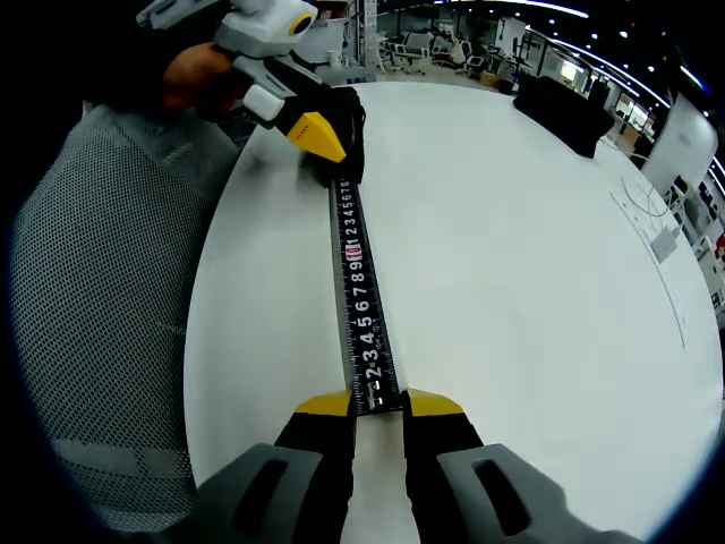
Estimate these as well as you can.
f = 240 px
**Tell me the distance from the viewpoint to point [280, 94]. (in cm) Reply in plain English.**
About 13.5 centimeters.

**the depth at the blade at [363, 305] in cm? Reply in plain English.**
That's 14.0 centimeters.

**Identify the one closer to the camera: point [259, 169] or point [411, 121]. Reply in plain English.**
I'd say point [259, 169].

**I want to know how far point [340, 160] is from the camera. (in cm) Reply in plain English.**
It's roughly 17.9 centimeters from the lens.

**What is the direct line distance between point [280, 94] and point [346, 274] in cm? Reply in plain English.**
Around 15.0 centimeters.

